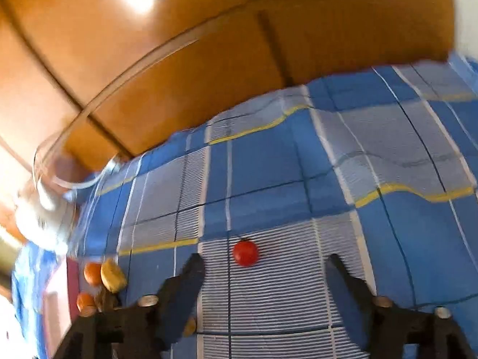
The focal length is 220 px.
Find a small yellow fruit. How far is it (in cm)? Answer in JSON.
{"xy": [113, 278], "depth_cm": 24.3}
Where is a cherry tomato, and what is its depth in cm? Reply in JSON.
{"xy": [246, 254], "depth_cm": 20.7}
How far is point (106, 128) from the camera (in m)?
0.380
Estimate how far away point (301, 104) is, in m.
0.292
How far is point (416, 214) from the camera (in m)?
0.163
